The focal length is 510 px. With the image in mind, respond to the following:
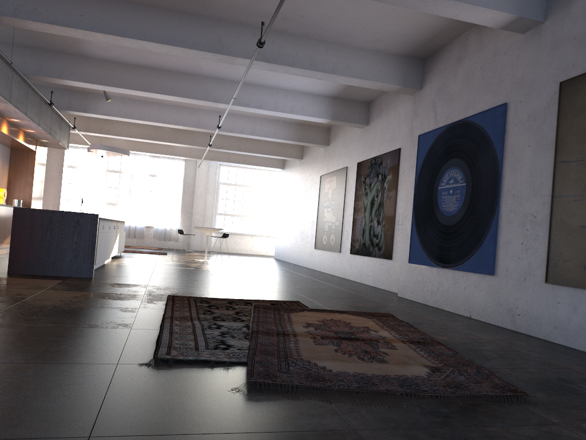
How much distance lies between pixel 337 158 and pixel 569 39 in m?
8.17

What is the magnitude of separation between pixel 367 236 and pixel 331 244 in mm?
2398

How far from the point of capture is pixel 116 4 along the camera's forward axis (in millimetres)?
7126

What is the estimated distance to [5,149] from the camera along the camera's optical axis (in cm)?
1180

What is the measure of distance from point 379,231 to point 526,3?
5337 millimetres

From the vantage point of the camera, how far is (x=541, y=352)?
4.54 m

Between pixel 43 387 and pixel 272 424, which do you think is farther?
pixel 43 387

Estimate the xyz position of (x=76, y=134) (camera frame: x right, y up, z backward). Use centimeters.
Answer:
(-826, 335, -1757)

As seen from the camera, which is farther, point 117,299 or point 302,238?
point 302,238

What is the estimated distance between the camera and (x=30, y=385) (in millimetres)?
2510

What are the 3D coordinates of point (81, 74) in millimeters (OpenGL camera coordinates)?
(-4446, 2988, -9661)

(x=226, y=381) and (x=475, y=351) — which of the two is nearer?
(x=226, y=381)

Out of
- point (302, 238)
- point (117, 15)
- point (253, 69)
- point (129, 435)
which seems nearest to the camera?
point (129, 435)

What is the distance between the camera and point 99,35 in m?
7.17

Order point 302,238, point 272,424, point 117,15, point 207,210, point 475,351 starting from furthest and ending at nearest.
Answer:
point 207,210
point 302,238
point 117,15
point 475,351
point 272,424

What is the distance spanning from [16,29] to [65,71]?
1.14m

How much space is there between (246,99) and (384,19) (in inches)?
167

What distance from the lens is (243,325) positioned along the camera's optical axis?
4483 mm

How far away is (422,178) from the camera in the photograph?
8.13 m

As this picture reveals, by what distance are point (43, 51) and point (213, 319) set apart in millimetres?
7543

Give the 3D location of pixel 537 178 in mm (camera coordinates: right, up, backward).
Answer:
(2448, 577, -5563)

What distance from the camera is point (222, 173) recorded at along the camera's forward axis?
864 inches

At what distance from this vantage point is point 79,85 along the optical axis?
390 inches
